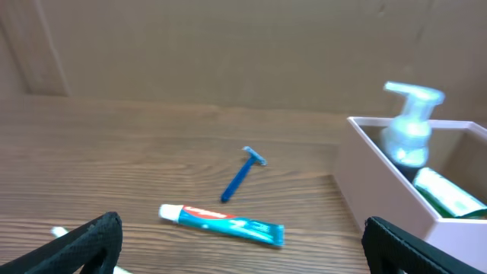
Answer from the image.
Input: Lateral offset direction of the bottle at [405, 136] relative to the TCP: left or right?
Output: Right
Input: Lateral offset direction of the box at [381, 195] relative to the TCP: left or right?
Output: Right
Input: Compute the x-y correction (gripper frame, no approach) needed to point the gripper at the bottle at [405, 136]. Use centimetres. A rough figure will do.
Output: Right by 18 centimetres, down by 5 centimetres
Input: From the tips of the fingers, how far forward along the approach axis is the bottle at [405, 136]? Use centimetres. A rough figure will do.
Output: 17 centimetres
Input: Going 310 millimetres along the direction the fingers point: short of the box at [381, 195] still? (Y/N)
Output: N
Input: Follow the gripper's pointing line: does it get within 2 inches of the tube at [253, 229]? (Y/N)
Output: N
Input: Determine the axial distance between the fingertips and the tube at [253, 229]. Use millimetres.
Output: 133 millimetres
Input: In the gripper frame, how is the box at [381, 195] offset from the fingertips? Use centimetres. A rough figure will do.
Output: Right by 15 centimetres, down by 10 centimetres, forward by 14 centimetres
